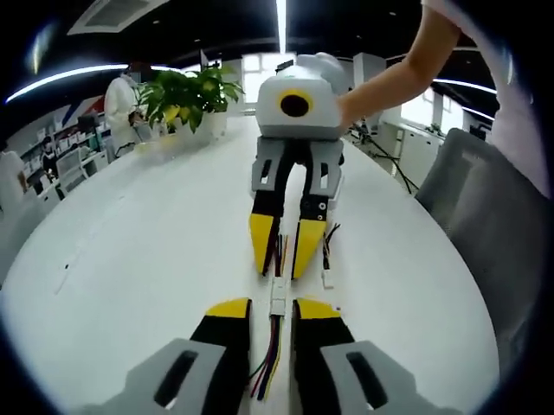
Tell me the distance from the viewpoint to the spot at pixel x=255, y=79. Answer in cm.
About 442.7 cm.

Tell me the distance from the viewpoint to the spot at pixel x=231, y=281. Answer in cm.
About 15.1 cm.

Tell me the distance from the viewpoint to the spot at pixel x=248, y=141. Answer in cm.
About 59.2 cm.

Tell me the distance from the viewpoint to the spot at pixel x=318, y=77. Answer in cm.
About 11.3 cm.

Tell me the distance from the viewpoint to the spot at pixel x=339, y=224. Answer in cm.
About 21.2 cm.

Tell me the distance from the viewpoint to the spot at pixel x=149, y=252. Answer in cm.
About 17.6 cm.

